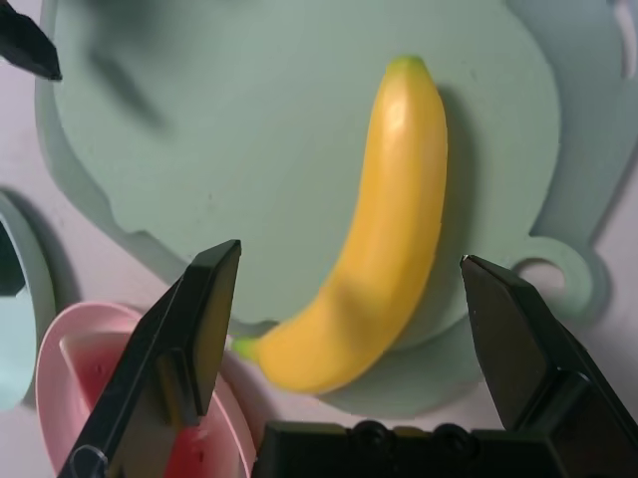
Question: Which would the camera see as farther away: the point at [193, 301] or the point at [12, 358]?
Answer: point at [12, 358]

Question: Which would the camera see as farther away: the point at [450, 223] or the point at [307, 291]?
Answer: point at [307, 291]

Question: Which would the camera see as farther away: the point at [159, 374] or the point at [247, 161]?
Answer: point at [247, 161]

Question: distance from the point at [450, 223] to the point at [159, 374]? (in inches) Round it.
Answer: 4

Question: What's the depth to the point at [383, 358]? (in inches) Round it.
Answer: 7

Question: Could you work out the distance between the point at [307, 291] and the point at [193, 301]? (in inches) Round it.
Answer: 4

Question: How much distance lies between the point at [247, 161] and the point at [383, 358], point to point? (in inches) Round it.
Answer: 4

